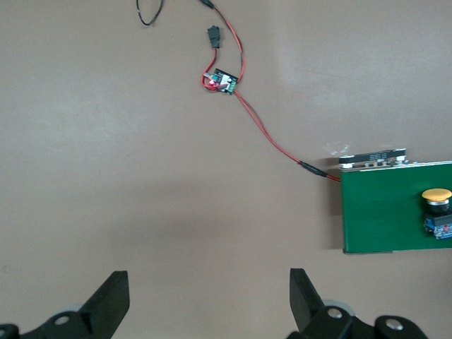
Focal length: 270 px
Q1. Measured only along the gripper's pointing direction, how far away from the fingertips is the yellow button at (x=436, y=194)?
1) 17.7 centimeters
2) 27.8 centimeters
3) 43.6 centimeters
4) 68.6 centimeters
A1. 2) 27.8 centimeters

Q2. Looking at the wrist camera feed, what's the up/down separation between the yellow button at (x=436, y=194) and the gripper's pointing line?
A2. up by 0.2 centimeters

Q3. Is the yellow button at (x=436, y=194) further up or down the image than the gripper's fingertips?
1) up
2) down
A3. 1) up

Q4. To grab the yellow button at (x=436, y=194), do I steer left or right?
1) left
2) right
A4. 2) right

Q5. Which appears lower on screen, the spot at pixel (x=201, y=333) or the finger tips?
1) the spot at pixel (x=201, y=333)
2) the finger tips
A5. 1) the spot at pixel (x=201, y=333)

